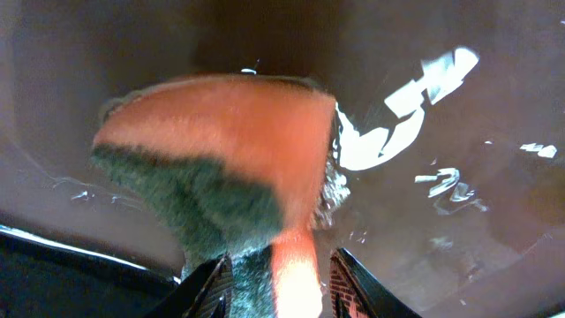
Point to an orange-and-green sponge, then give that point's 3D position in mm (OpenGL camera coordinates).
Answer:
(213, 150), at (-17, 2, -75)

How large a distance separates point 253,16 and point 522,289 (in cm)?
16.7

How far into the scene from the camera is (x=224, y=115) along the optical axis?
74 millimetres

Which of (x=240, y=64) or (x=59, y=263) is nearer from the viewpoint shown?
(x=240, y=64)

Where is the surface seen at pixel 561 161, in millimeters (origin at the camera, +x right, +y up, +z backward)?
(89, -1, -90)

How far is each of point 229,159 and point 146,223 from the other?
0.05m

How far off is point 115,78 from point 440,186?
10.6cm

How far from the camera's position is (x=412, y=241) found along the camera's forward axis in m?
0.12

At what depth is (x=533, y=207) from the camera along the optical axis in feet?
0.34

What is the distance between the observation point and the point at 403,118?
8.3cm

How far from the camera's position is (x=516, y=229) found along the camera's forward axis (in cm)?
10.9

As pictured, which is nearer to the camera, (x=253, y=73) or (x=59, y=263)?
(x=253, y=73)

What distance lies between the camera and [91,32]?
0.223 ft

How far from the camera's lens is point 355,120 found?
83 millimetres

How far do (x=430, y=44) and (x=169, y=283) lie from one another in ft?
0.42

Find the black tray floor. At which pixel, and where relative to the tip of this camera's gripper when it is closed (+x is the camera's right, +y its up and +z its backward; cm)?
(441, 222), offset (6.2, 1.0, -1.3)

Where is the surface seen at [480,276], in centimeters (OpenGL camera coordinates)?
(9.1, -5.4, -12.8)

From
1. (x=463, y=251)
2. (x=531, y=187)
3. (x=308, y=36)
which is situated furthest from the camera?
(x=463, y=251)

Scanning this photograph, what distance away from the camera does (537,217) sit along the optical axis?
105mm
